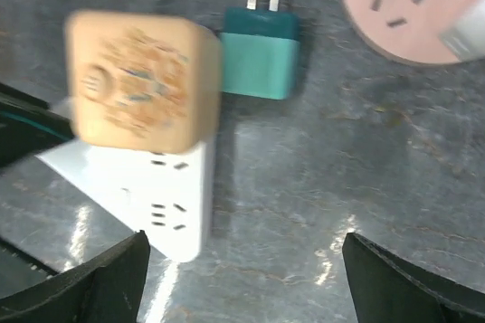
Query: Tell me whether the beige cube plug near x=145, y=72 is left or right of the teal plug near x=259, y=39 in the image.
Result: Left.
Query: With a forward move of 3 cm, do the fingertips end up beyond where they'd be level with the beige cube plug near x=145, y=72? (yes/no)
Result: No.
